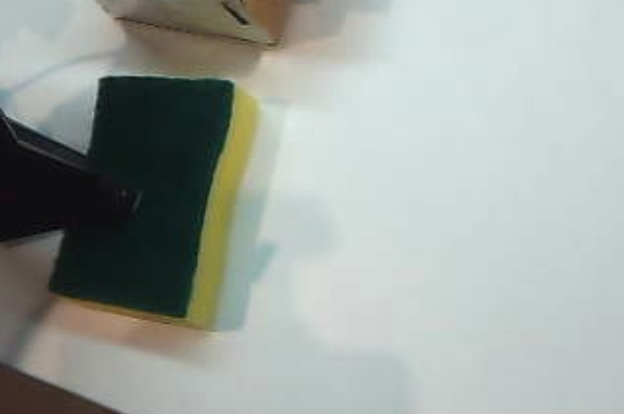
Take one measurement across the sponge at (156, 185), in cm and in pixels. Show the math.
Actual size ≈ 10.3 cm
Opposite edges: (130, 312), (179, 79)
Size in pixels = √((179 − 130)² + (312 − 79)²) = 238 px
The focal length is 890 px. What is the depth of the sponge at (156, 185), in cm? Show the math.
Distance = focal length × actual size ÷ size in pixels = 890 × 10.3 ÷ 238 = 38.5 cm
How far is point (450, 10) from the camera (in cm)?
37.3
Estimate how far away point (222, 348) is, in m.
0.376
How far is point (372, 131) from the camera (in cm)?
37.3
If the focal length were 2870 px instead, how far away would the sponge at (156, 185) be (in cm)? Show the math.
Distance = focal length × actual size ÷ size in pixels = 2870 × 10.3 ÷ 238 = 124.2 cm
